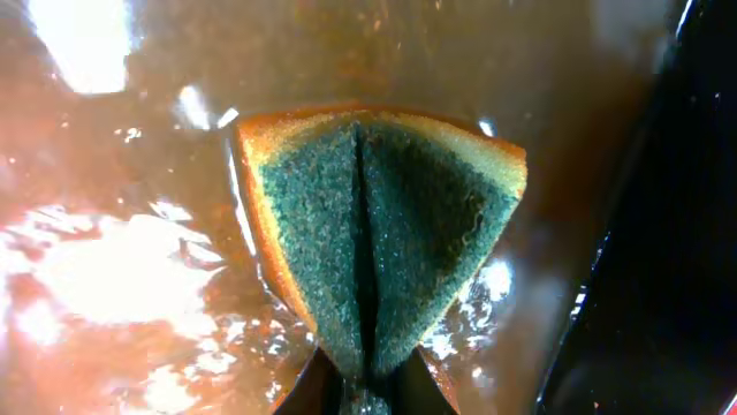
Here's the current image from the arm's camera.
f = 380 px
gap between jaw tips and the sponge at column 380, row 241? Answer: 36 millimetres.
